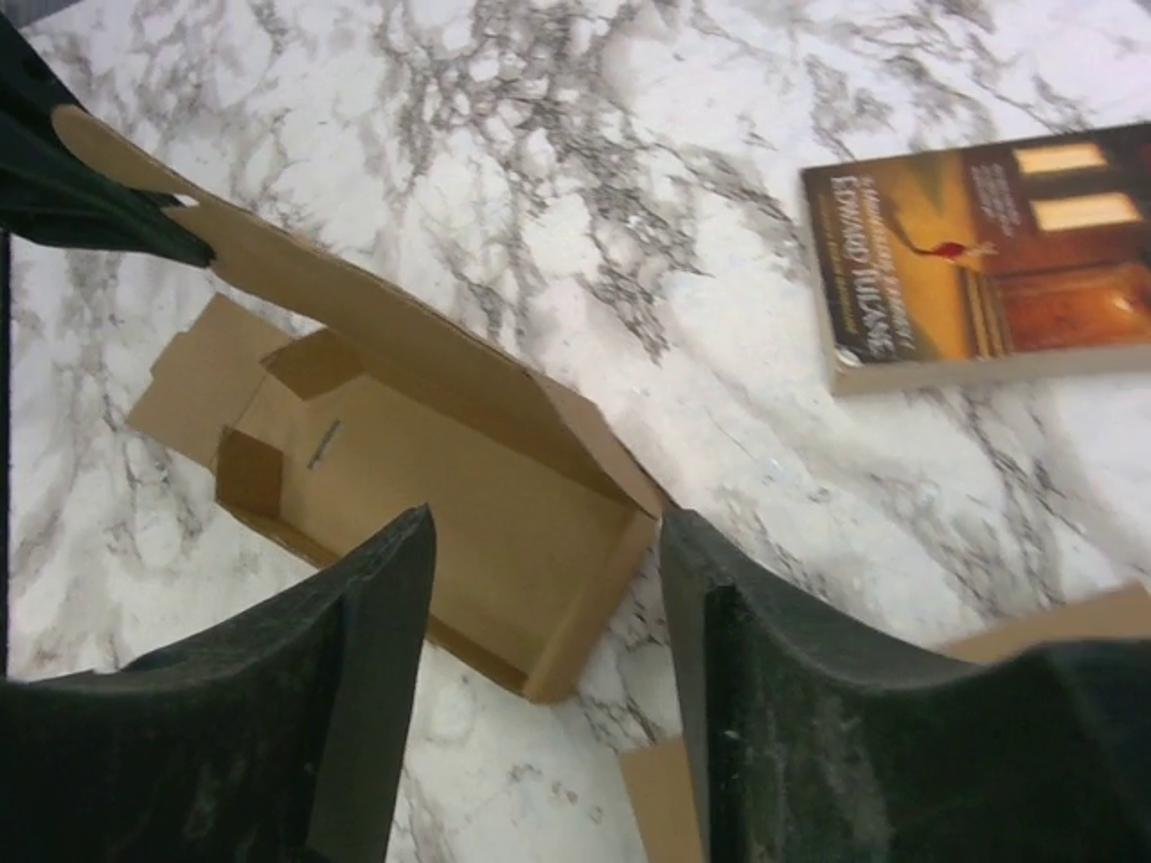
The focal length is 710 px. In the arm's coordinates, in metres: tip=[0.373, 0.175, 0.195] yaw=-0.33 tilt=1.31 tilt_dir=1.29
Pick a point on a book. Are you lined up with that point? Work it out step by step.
Book: at (993, 261)
Where the gripper would land, going straight down: (631, 643)
Error right in the image ≈ 0.178 m
Error up in the image ≈ 0.160 m
Image right, in the arm's axes = (cos(yaw), sin(yaw)) = (cos(-0.33), sin(-0.33)) = (0.946, -0.324)
Image up, in the arm's axes = (-sin(yaw), cos(yaw)) = (0.324, 0.946)
Move = error right × image right + error up × image up = 0.178 × (0.946, -0.324) + 0.160 × (0.324, 0.946) = (0.220, 0.094) m
Target = tip + move = (0.373, 0.175) + (0.220, 0.094) = (0.593, 0.269) m
Distance to move = √(0.220² + 0.094²) = 0.239 m
Lined up (within 0.02 m)? 0.239 ≥ 0.02, so no
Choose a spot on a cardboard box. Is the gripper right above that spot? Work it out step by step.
Cardboard box: at (657, 777)
Where the gripper would land, going straight down: (631, 643)
Error right in the image ≈ 0.011 m
Error up in the image ≈ -0.053 m
Image right, in the arm's axes = (cos(yaw), sin(yaw)) = (cos(-0.33), sin(-0.33)) = (0.946, -0.324)
Image up, in the arm's axes = (-sin(yaw), cos(yaw)) = (0.324, 0.946)
Move = error right × image right + error up × image up = 0.011 × (0.946, -0.324) + (-0.053) × (0.324, 0.946) = (-0.007, -0.054) m
Target = tip + move = (0.373, 0.175) + (-0.007, -0.054) = (0.366, 0.121) m
Distance to move = √((-0.007)² + (-0.054)²) = 0.054 m
Lined up (within 0.02 m)? 0.054 ≥ 0.02, so no
